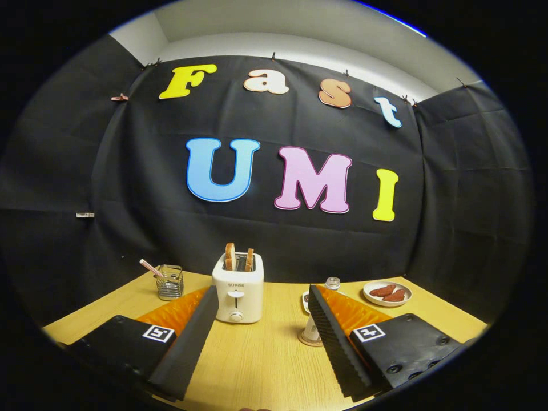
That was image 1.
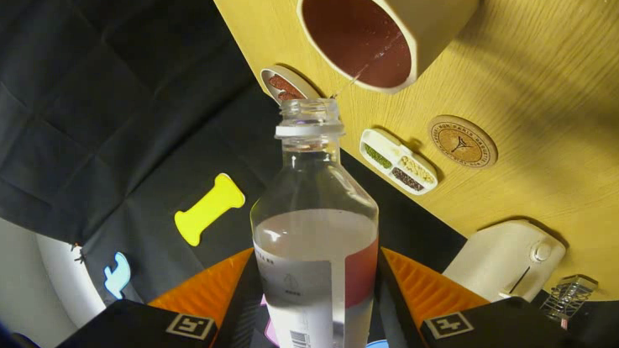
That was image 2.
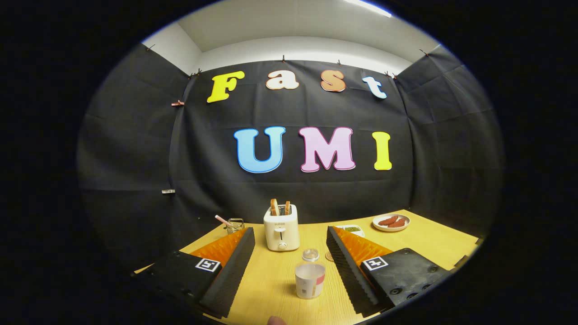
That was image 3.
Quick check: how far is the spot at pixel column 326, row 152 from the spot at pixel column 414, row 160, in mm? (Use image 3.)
Going straight from the spot at pixel column 326, row 152 to the spot at pixel column 414, row 160 covers 804 mm.
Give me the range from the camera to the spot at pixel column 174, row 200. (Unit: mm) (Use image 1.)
The spot at pixel column 174, row 200 has a depth from the camera of 681 mm.
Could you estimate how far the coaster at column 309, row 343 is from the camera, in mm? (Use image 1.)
The depth of the coaster at column 309, row 343 is 292 mm.
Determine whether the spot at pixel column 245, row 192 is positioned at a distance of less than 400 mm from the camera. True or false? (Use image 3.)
false
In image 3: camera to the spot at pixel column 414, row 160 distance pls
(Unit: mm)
The spot at pixel column 414, row 160 appears at a camera distance of 918 mm.
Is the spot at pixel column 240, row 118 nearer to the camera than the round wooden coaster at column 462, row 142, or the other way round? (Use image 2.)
Between the round wooden coaster at column 462, row 142 and the spot at pixel column 240, row 118, the lens is nearest to the round wooden coaster at column 462, row 142.
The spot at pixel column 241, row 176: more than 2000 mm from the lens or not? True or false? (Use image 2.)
false
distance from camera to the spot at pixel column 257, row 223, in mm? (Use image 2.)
Measured from the camera, the spot at pixel column 257, row 223 is 119 mm away.
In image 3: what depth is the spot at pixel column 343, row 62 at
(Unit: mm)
The spot at pixel column 343, row 62 sits 1001 mm from the camera.
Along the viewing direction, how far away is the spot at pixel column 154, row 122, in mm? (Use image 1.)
The spot at pixel column 154, row 122 sits 671 mm from the camera.
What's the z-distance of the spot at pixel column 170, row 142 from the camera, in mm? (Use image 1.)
Along the camera's viewing axis, the spot at pixel column 170, row 142 is 687 mm out.
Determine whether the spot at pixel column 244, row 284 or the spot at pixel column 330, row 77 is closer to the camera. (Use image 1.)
Between the spot at pixel column 244, row 284 and the spot at pixel column 330, row 77, the one closer to the camera is the spot at pixel column 244, row 284.
